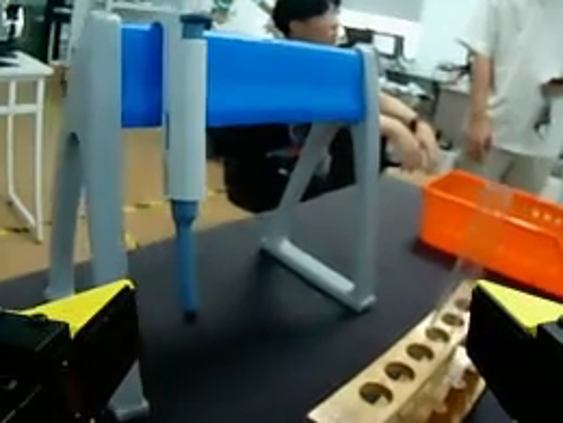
Distance of the spot at 507,87 from the lens?
[a] 0.926 metres
[b] 1.503 metres

[b]

Range to the spot at 457,343?
[a] 0.325 metres
[b] 0.630 metres

[a]

Given the spot at 18,291 and the spot at 475,24, return the one closer to the camera.
[a] the spot at 18,291
[b] the spot at 475,24

[a]

Which one is farther, camera-wise: the spot at 535,161 or the spot at 180,170?
[a] the spot at 535,161
[b] the spot at 180,170

[a]

How much distance separates the camera from the spot at 92,72?
[a] 0.118 metres
[b] 0.528 metres
[c] 0.249 metres
[d] 0.056 metres

[c]

Give the 3D distance separating the spot at 507,87 and the spot at 475,24.
[a] 0.271 metres
[b] 0.422 metres
[c] 0.658 metres
[d] 0.174 metres

[a]

